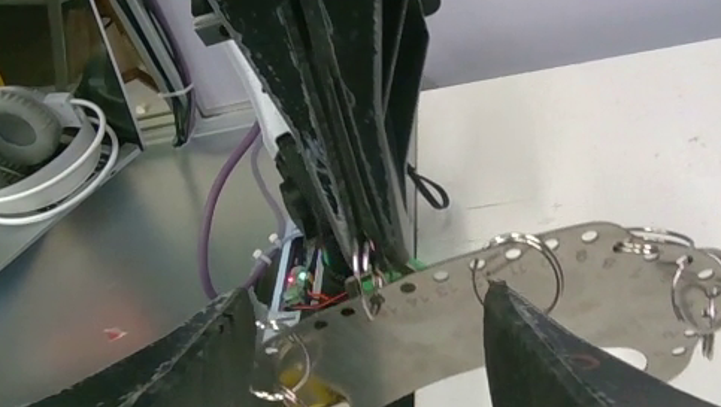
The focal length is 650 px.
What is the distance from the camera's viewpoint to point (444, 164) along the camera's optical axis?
0.639 m

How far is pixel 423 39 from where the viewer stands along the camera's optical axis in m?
0.200

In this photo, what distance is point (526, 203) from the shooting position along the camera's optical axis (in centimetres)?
56.9

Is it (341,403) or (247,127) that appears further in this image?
(247,127)

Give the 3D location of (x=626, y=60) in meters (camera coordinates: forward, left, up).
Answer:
(0.694, -0.288, 0.155)

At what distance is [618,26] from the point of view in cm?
75.0

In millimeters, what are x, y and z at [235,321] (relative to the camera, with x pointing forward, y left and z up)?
(123, 24, -22)

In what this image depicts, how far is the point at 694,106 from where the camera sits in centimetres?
60.8

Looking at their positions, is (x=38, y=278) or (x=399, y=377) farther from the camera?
(x=38, y=278)

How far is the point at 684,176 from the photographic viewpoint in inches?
21.42

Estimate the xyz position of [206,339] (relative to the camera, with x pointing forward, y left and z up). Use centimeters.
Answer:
(10.7, 2.5, -2.3)

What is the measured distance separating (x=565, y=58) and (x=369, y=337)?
69.9 centimetres

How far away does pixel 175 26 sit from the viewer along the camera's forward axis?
2.506ft

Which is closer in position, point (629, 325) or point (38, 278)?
point (629, 325)

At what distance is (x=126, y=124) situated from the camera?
2.594 ft

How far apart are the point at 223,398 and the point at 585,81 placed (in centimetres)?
64.9

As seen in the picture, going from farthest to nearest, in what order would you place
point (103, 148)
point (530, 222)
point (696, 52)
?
point (103, 148) → point (696, 52) → point (530, 222)

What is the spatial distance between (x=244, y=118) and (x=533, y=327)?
728 millimetres

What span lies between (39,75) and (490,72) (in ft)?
2.122

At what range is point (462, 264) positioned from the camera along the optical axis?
0.163m

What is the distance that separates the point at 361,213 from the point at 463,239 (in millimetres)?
407

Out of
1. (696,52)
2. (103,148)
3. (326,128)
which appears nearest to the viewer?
(326,128)

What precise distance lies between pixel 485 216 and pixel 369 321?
42.2cm
